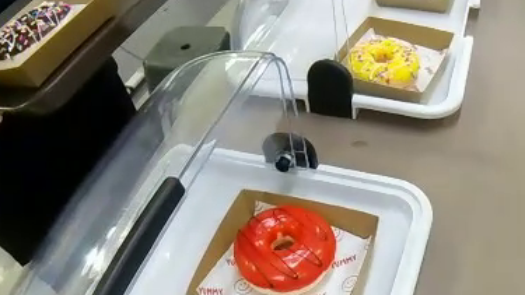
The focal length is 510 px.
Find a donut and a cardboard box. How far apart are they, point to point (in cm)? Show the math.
Donut: at (284, 248), depth ~ 46.4 cm
Cardboard box: at (86, 17), depth ~ 39.0 cm
Difference in the image plane ~ 26.9 cm
Depth difference = 46.4 - 39.0 = 7.4 cm
Straight-line distance = sqrt(difference in the image plane**2 + depth difference**2) = sqrt(26.9**2 + 7.4**2) = 27.9 cm
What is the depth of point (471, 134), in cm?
57.2
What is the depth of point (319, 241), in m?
0.453
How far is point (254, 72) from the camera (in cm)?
37.9
